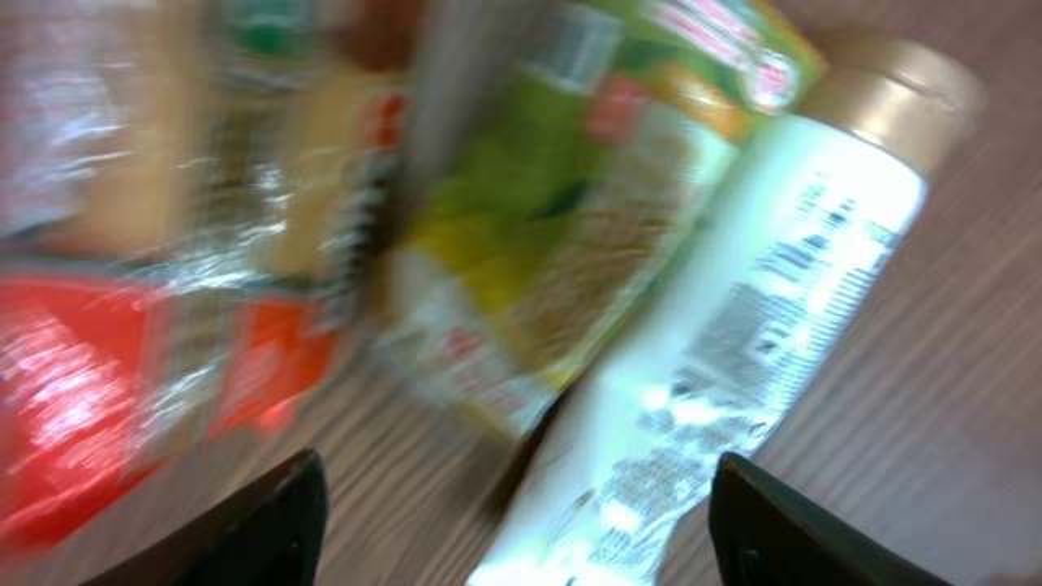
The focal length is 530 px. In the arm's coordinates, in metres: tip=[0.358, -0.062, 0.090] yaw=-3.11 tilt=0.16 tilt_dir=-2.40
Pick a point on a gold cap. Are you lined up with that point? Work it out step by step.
Gold cap: at (899, 96)
Spot straight below the gripper: (485, 303)
Error right in the picture: about 0.110 m
Error up in the picture: about 0.068 m
Picture right, in the arm's axes = (cos(yaw), sin(yaw)) = (cos(-3.11), sin(-3.11)) = (-1.000, -0.032)
Picture up, in the arm's axes = (-sin(yaw), cos(yaw)) = (0.032, -1.000)
Move = error right * picture right + error up * picture up = 0.110 * (-1.000, -0.032) + 0.068 * (0.032, -1.000) = (-0.108, -0.072) m
Target = tip + move = (0.358, -0.062) + (-0.108, -0.072) = (0.250, -0.134) m
Distance to move = sqrt((-0.108)^2 + (-0.072)^2) = 0.130 m
Lined up (within 0.02 m)? 0.130 >= 0.02, so no
